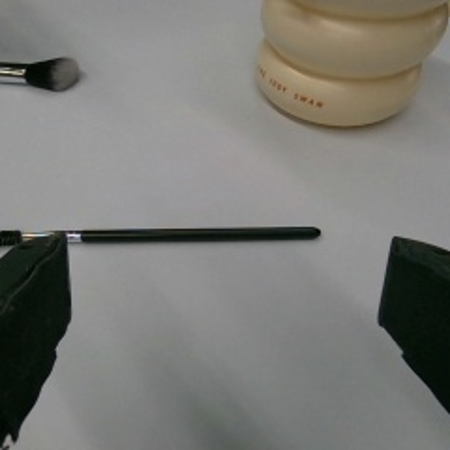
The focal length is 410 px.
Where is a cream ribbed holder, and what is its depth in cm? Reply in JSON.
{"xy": [347, 49], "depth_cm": 20.7}
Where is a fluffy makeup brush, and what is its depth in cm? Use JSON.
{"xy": [51, 74], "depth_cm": 27.6}
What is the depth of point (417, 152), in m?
0.232
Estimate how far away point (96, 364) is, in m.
0.160
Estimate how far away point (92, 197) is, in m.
0.218
